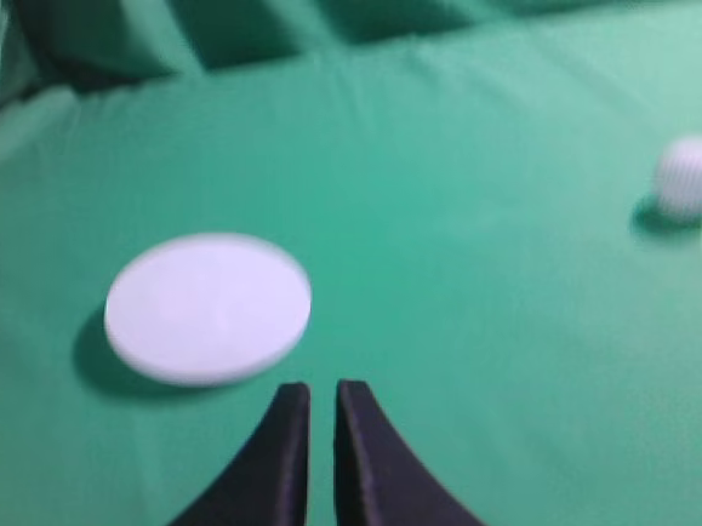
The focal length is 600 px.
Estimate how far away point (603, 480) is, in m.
0.249
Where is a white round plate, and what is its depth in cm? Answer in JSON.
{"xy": [207, 309], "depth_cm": 34.8}
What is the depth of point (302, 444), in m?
0.092
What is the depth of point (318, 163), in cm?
49.3
